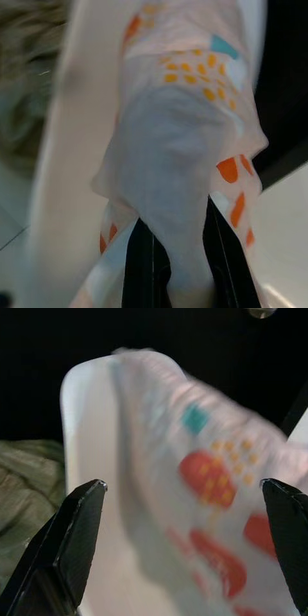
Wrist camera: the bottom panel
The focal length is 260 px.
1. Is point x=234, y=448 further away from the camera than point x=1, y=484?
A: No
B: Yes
A
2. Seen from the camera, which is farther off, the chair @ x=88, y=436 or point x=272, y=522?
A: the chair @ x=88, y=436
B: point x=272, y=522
A
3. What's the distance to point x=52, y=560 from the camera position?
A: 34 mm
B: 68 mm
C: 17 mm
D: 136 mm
B
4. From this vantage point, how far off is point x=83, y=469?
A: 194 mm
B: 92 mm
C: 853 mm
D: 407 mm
D
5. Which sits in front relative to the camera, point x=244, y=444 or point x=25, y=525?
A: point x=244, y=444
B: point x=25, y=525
A
